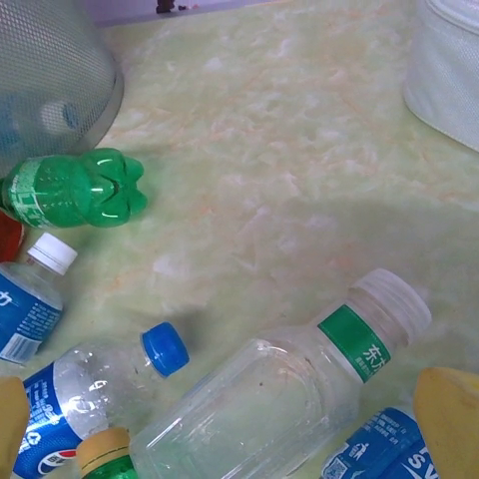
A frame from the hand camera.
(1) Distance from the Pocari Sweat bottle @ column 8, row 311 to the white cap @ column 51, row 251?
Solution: ~5.1 cm
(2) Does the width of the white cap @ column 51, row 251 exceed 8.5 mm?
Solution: yep
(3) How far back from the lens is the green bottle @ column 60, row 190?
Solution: ~29.5 cm
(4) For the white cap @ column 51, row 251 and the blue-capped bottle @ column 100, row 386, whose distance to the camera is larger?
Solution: the white cap
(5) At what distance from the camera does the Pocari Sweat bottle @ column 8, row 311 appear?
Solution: ~25.7 cm
